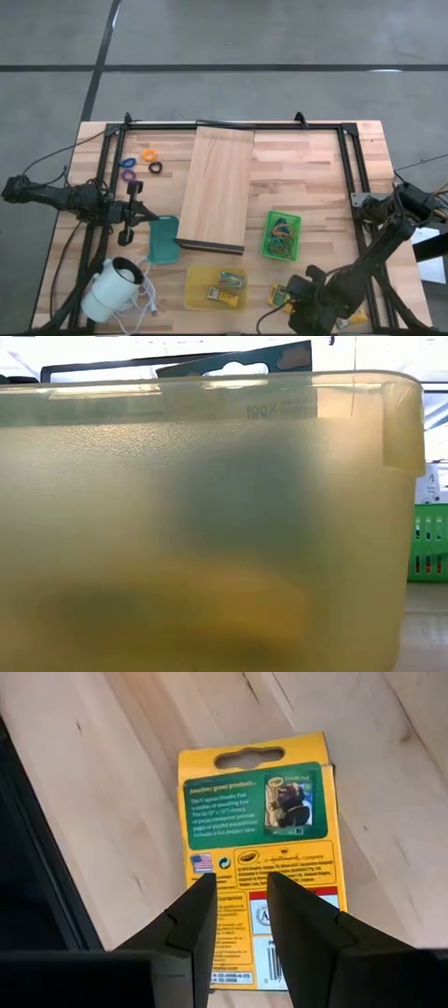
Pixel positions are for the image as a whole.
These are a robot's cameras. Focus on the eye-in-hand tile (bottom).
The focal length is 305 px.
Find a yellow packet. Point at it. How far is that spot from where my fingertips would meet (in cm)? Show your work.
Where the fingertips would meet: pixel (249, 892), depth ≈ 10.9 cm
Yellow packet: pixel (262, 849), depth ≈ 14.3 cm
Ahead = object depth − fingertip depth = 14.3 − 10.9 = 3.4 cm
Right of the fingertips ≈ 0.9 cm
Down from the fingertips ≈ -1.4 cm
Distance = √(ahead² + right² + down²) = √(3.4² + 0.9² + (-1.4)²) = 3.8 cm
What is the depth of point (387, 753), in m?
0.136
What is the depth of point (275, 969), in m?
0.142
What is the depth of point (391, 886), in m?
0.136
